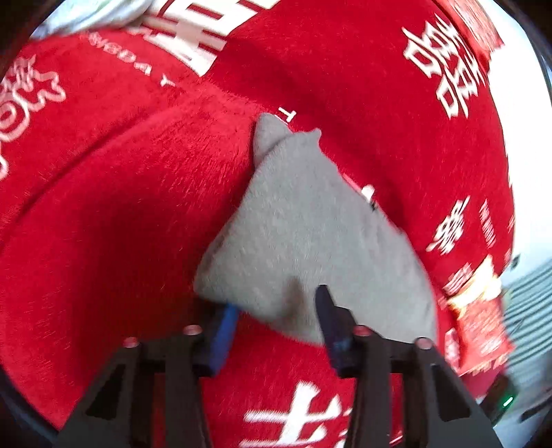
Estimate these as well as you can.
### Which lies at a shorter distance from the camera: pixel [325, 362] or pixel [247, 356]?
Pixel [247, 356].

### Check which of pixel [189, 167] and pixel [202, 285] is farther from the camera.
Pixel [189, 167].

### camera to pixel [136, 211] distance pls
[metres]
0.110 m.

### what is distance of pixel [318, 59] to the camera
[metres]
0.270 m.

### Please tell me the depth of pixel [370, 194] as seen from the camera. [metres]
0.463 m.

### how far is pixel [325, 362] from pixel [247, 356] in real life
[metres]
0.072 m.

